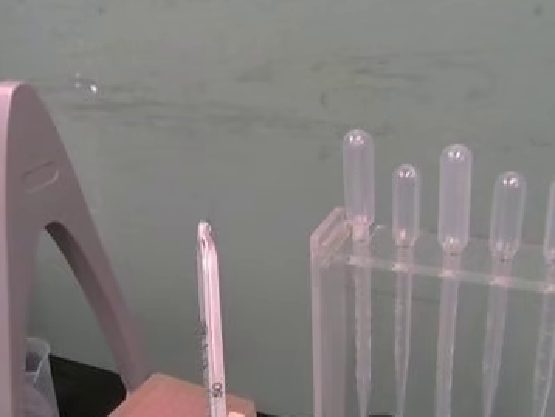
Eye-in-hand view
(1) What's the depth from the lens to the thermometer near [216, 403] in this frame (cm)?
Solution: Approximately 15.5 cm.
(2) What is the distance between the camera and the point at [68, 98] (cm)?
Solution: Approximately 77.8 cm.
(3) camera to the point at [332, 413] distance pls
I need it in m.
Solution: Approximately 0.375 m.
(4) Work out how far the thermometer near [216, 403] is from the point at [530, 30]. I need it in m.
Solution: Approximately 0.495 m.
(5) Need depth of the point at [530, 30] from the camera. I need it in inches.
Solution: Approximately 21.4 in.
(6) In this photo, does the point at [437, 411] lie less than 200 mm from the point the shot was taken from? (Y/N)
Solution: N.
